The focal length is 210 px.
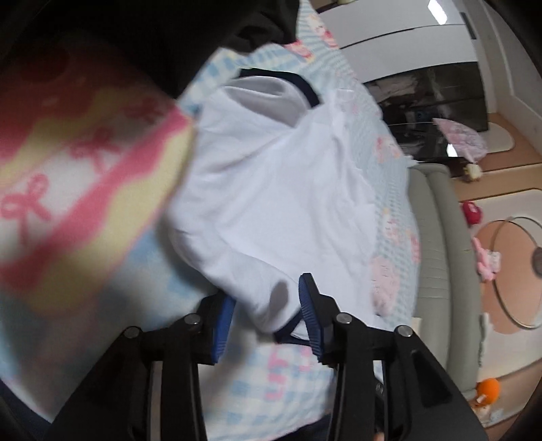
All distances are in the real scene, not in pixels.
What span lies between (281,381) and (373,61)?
7.056ft

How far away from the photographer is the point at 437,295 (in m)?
0.684

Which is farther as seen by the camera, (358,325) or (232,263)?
(232,263)

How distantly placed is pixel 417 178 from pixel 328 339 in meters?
1.572

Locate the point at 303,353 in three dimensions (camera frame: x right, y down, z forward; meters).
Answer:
(0.031, 0.108, 0.150)

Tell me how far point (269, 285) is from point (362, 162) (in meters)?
0.542

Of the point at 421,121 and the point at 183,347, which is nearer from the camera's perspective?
the point at 183,347

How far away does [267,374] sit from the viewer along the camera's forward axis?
0.118m

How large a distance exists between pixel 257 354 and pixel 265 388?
3.3cm

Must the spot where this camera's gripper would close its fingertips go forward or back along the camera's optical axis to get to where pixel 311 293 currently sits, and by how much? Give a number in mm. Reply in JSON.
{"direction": "back", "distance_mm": 30}

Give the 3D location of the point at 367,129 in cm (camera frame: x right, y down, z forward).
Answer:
(31.7, -29.9, 55.3)

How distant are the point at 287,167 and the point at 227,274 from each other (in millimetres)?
108

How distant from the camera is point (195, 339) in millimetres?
68

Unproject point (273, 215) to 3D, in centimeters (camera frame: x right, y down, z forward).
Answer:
(0.5, -0.6, 14.6)

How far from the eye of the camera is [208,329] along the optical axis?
0.073m

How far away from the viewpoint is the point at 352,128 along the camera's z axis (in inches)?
17.94

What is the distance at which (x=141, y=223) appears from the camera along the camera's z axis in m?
0.070

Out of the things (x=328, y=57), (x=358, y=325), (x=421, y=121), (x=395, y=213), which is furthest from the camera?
(x=421, y=121)

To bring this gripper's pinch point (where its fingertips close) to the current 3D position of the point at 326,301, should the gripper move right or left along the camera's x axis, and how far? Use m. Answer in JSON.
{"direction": "right", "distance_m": 0.029}

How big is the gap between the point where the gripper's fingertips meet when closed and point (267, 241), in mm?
25

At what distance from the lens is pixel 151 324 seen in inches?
2.81

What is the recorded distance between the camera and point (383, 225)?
1.998 feet

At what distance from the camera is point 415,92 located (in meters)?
1.330

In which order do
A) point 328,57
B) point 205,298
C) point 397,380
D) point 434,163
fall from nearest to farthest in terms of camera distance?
1. point 397,380
2. point 205,298
3. point 328,57
4. point 434,163

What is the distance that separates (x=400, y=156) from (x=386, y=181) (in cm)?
48.9

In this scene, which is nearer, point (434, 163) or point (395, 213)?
point (395, 213)

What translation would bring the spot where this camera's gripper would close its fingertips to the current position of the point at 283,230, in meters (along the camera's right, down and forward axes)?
(0.012, -0.030, 0.022)
